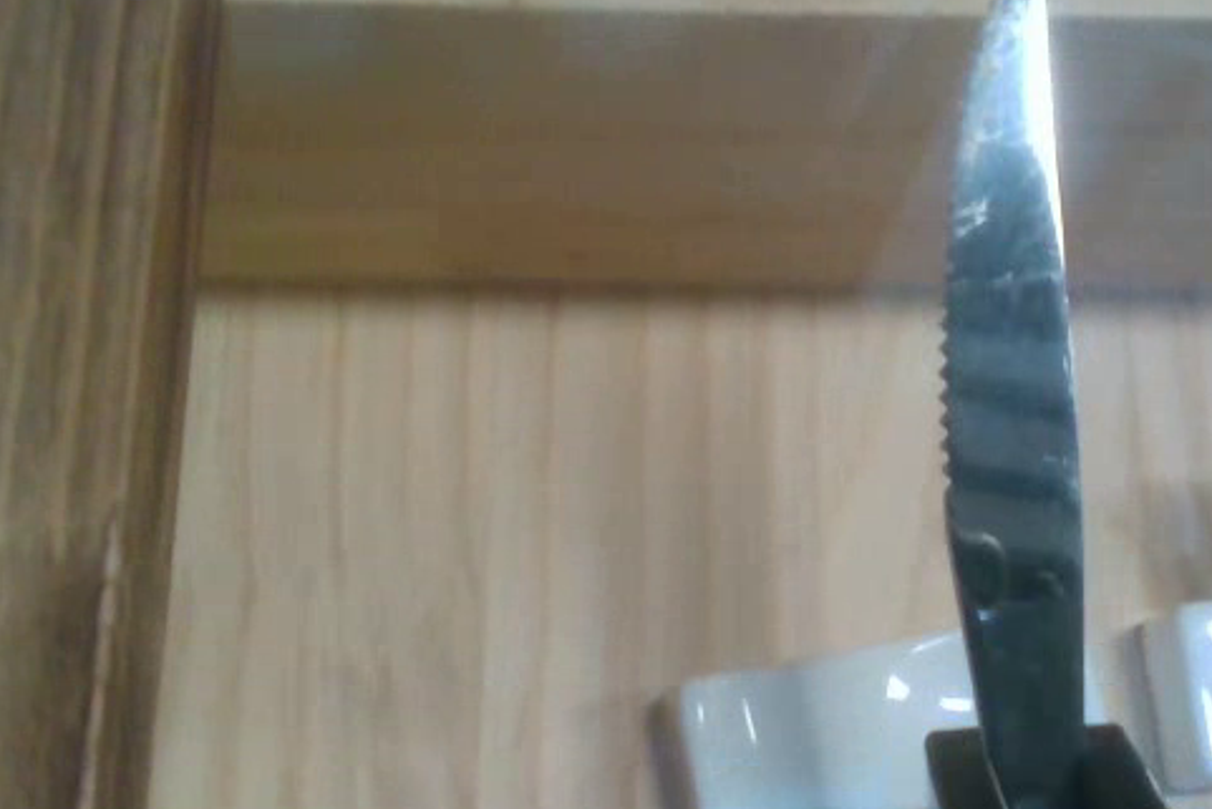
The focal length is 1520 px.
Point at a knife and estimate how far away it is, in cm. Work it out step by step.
Pixel: (1009, 376)
Endpoints: (946, 453), (1077, 448)
Apparent size = √((1077 - 946)² + (453 - 448)²) = 131 px
True size ≈ 1.4 cm
Depth = focal length · true size / apparent size = 1520 · 1.4 / 131 = 16.2 cm
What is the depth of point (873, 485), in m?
0.297
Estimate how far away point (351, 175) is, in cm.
26.1
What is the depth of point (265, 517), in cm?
28.8
